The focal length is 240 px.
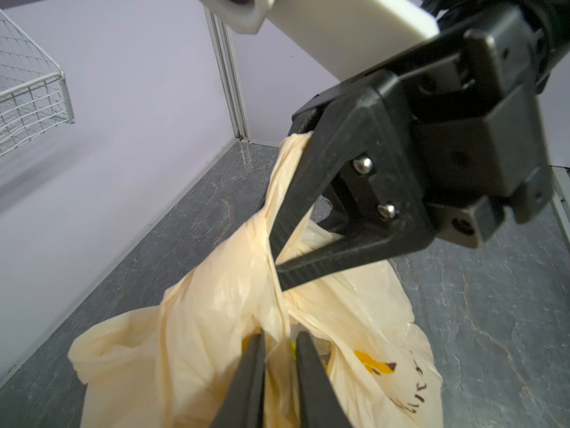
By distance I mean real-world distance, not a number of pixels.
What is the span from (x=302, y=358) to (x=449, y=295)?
1.224 ft

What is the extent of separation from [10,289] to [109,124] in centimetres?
27.9

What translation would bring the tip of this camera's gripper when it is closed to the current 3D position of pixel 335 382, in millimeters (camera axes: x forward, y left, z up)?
(35, -31, -34)

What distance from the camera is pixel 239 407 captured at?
6.1 centimetres

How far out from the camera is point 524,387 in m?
0.288

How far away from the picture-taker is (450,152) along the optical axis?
82 mm

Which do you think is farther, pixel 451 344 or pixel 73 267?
pixel 73 267

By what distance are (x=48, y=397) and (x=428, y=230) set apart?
48.6 centimetres

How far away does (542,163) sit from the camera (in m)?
0.079

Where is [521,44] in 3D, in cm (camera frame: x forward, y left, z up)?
(6.6, -6.3, 4.2)

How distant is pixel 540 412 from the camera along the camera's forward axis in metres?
0.273

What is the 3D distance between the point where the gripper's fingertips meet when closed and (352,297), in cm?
5.4

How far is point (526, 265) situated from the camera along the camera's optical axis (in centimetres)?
38.5

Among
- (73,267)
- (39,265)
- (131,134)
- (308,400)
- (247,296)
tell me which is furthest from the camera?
(131,134)

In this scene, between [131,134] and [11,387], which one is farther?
[131,134]

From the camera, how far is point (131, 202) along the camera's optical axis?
47.7cm

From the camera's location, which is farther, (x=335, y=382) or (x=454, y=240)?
(x=335, y=382)

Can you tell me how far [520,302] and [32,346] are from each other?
73.5 cm

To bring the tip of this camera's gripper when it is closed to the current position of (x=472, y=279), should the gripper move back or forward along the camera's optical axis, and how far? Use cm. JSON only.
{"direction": "forward", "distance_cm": 28.1}

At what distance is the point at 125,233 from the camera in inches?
18.78

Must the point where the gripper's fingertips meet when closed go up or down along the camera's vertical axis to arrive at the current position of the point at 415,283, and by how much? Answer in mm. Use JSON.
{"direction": "down", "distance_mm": 49}

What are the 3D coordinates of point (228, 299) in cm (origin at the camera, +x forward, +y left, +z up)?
(9.0, 2.1, -3.0)

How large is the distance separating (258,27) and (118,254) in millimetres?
521

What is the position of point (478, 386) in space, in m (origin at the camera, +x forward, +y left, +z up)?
(0.292, -0.224, -0.187)

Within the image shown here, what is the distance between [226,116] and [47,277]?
1.744 feet

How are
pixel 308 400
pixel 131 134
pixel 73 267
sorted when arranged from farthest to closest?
pixel 131 134
pixel 73 267
pixel 308 400

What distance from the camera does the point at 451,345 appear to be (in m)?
0.320
